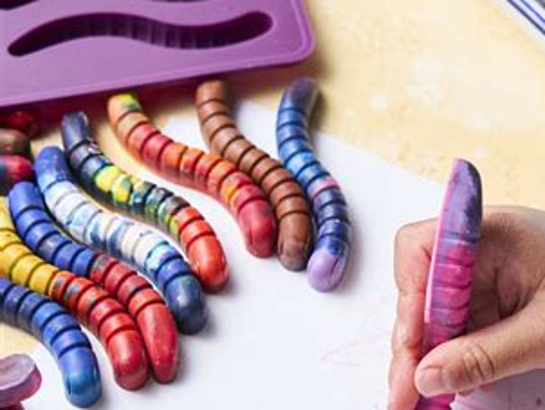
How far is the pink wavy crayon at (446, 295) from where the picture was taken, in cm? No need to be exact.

68 centimetres

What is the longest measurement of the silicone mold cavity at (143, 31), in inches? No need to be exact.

4 inches

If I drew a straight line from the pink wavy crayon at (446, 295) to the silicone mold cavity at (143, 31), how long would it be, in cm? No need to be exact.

18 centimetres

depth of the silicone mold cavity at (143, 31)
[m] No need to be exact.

0.79 metres

